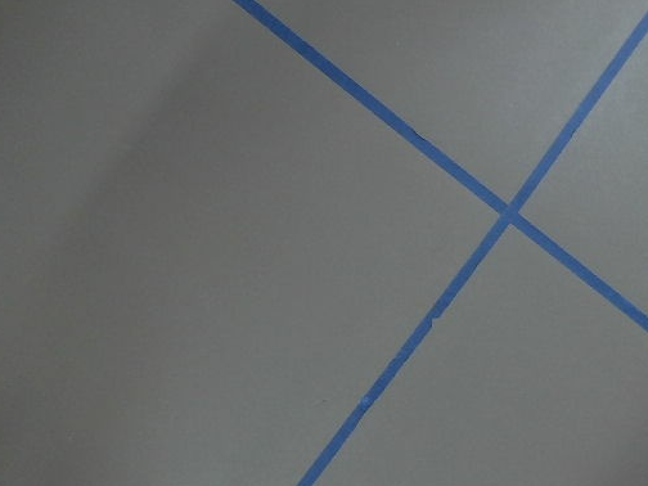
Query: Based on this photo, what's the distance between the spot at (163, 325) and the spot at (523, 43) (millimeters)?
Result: About 349 mm, straight-line.
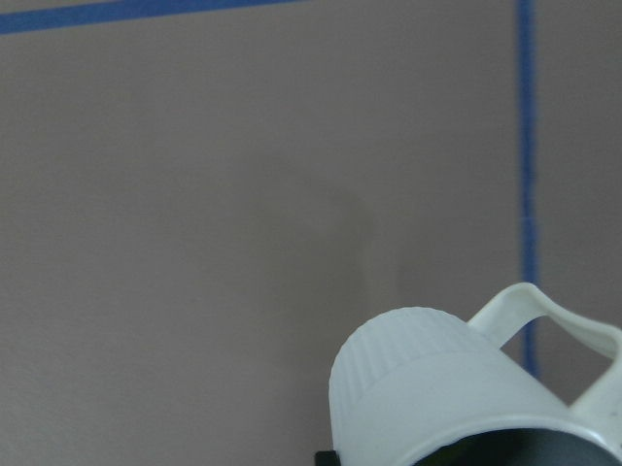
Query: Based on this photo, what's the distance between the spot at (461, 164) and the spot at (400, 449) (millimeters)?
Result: About 178 mm, straight-line.
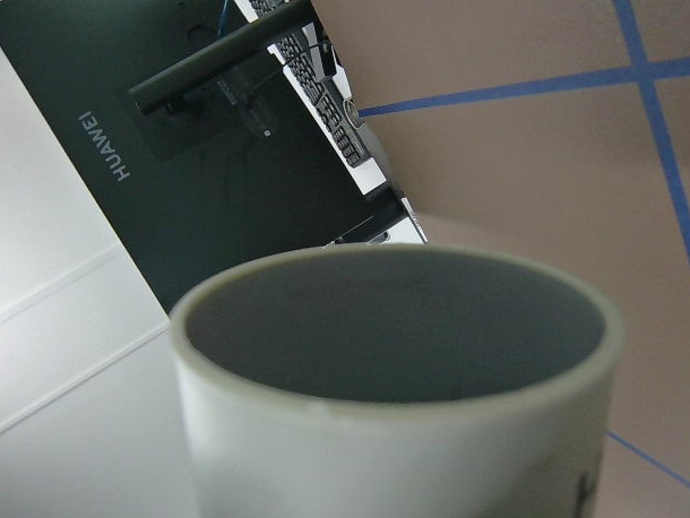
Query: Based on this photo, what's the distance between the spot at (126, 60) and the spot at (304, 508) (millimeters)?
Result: About 769 mm, straight-line.
